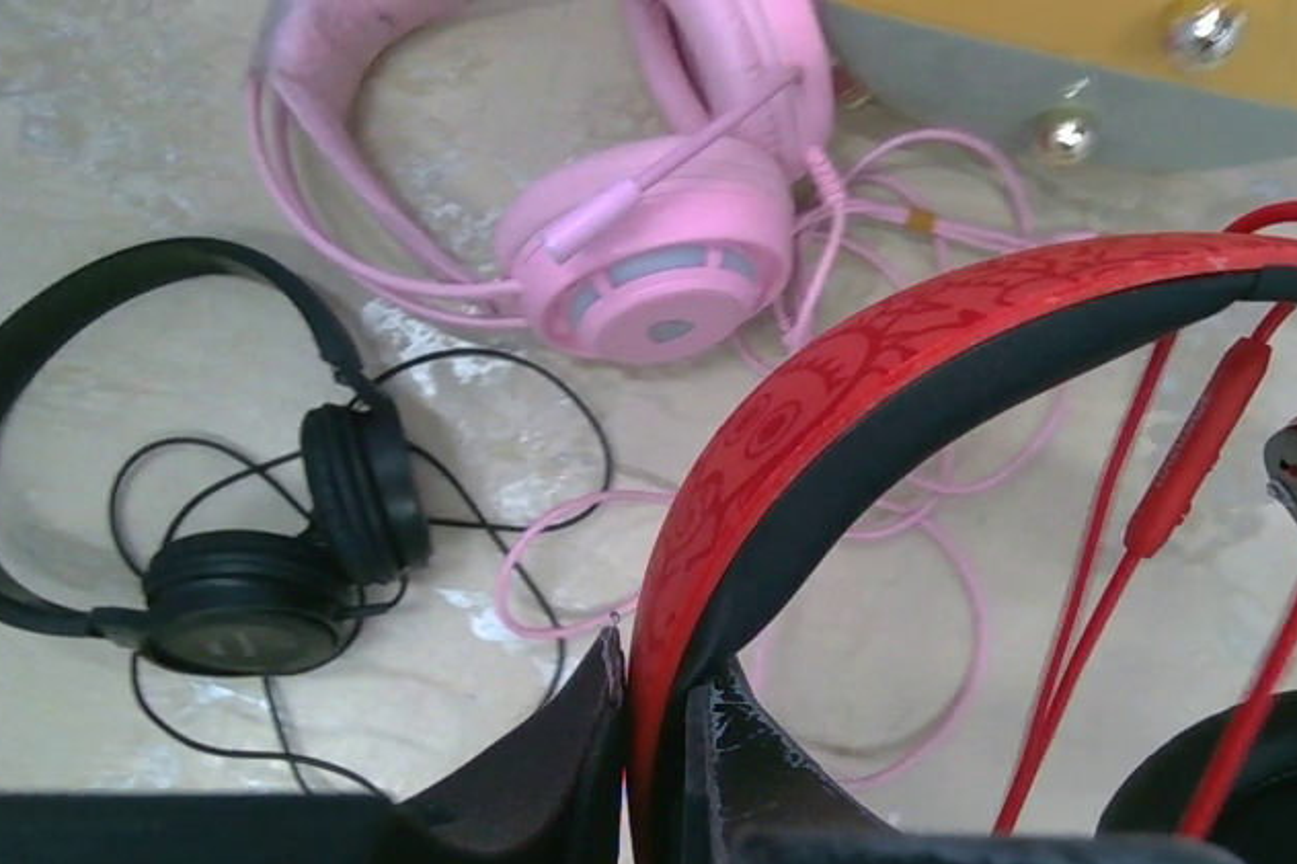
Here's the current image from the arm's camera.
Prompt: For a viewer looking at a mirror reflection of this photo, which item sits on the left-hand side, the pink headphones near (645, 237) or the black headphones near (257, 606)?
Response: the pink headphones

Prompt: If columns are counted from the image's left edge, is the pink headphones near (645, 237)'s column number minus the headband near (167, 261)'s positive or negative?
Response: positive

